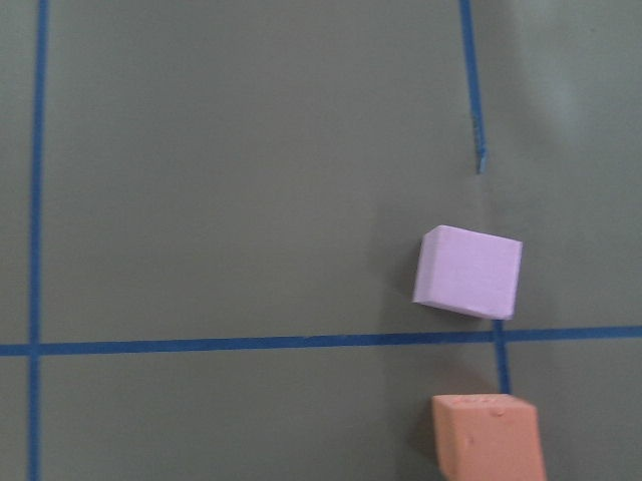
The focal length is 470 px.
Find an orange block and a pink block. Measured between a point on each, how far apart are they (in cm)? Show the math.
Orange block: pixel (489, 436), depth ≈ 32.2 cm
Pink block: pixel (468, 272), depth ≈ 34.9 cm
Difference across the image ≈ 11.2 cm
Depth difference = 34.9 - 32.2 = 2.7 cm
Distance = sqrt(difference across the image^2 + depth difference^2) = sqrt(11.2^2 + 2.7^2) = 11.5 cm
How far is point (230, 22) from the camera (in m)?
0.44
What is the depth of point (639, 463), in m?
0.39
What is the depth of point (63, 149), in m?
0.42
